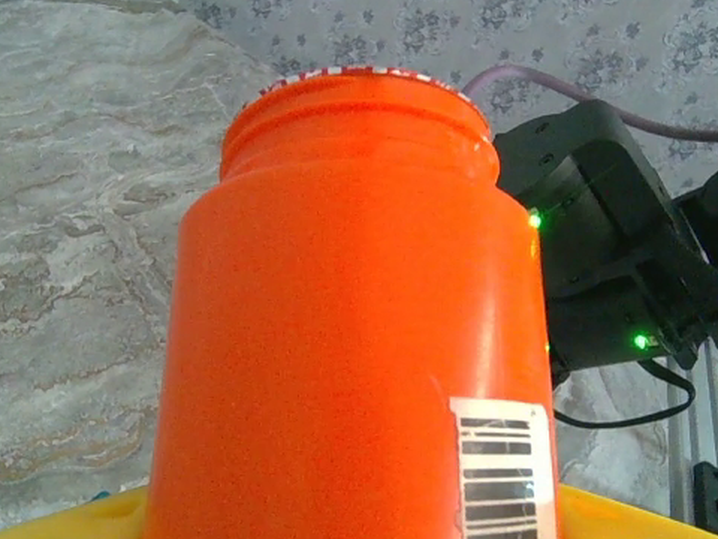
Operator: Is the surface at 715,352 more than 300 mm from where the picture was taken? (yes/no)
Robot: Yes.
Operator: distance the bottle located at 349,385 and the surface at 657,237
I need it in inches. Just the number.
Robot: 8.7
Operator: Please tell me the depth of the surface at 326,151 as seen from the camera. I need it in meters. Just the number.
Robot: 0.072
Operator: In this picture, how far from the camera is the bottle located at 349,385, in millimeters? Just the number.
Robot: 59
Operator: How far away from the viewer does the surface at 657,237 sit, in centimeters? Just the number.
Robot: 24.1
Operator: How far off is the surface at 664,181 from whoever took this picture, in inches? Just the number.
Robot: 24.5
